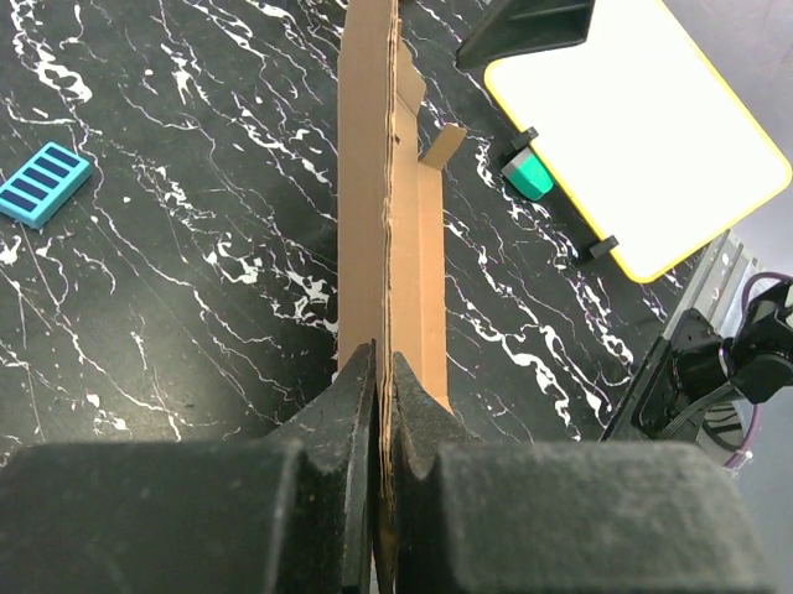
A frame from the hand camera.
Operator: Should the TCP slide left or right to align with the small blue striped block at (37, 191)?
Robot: Relative to the gripper, the small blue striped block at (37, 191) is on the left.
